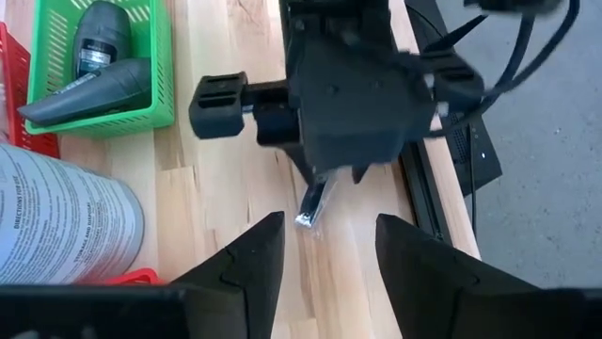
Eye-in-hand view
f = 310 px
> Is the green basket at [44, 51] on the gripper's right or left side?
left
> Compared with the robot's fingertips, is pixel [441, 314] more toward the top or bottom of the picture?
bottom
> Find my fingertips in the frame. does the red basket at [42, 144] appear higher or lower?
higher
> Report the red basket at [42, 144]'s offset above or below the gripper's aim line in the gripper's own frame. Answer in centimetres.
down by 2.3 centimetres
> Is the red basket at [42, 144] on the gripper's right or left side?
left
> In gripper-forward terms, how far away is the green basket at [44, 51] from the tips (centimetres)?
19.8 centimetres
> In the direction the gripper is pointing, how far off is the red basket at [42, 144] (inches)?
7.2 inches
